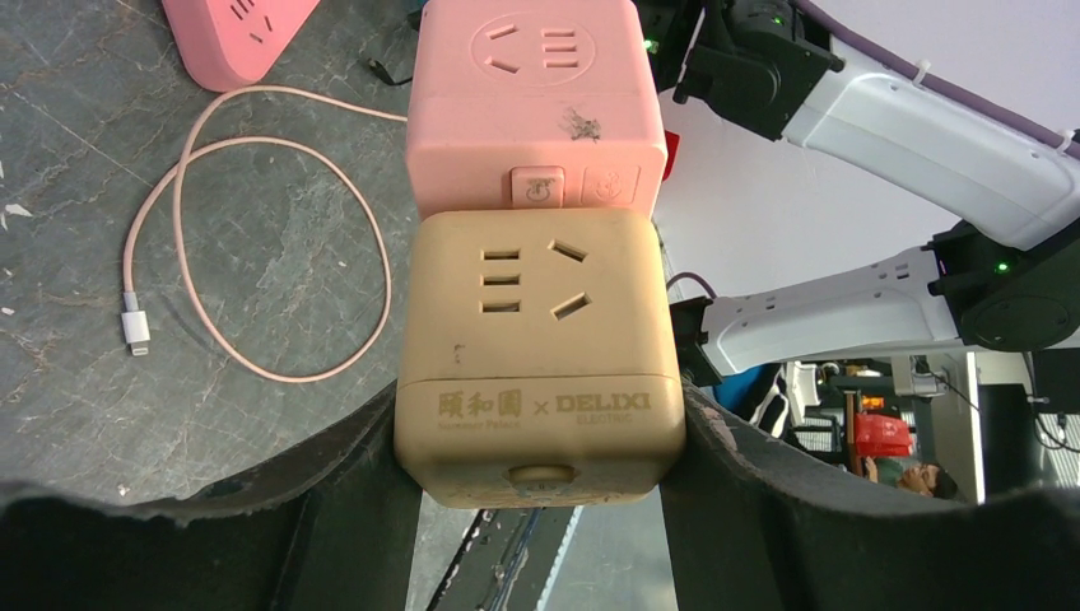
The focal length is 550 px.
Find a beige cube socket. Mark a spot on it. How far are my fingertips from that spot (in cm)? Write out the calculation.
Where the fingertips would meet: at (541, 376), depth ~ 14.9 cm
Beige cube socket: at (541, 423), depth ~ 10.0 cm
Forward = object depth - fingertip depth = 10.0 - 14.9 = -4.9 cm
Right of the fingertips ~ 0.1 cm
Down from the fingertips ~ 0.2 cm
Straight-line distance = sqrt(forward**2 + right**2 + down**2) = sqrt((-4.9)**2 + 0.1**2 + 0.2**2) = 4.9 cm
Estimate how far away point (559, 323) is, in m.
0.109
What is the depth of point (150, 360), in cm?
26.2
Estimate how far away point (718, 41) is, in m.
0.321
